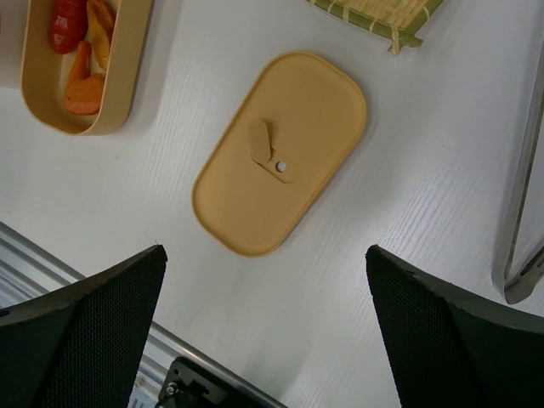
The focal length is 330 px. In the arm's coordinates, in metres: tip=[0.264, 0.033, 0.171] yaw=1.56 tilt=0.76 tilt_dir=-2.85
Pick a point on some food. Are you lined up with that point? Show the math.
Food: pixel (69, 19)
Where the gripper would land if lowered vertically: (313, 204)
Offset right in the picture: about -0.232 m
Offset up in the picture: about 0.170 m
Picture right, in the arm's axes = (cos(yaw), sin(yaw)) = (cos(1.56), sin(1.56)) = (0.011, 1.000)
Picture up, in the arm's axes = (-sin(yaw), cos(yaw)) = (-1.000, 0.011)
Move = offset right * picture right + offset up * picture up = -0.232 * (0.011, 1.000) + 0.170 * (-1.000, 0.011) = (-0.173, -0.230) m
Goal = tip + move = (0.264, 0.033) + (-0.173, -0.230) = (0.091, -0.197) m
Distance to move = sqrt((-0.173)^2 + (-0.230)^2) = 0.288 m
Lined up (within 0.02 m)? 0.288 >= 0.02, so no
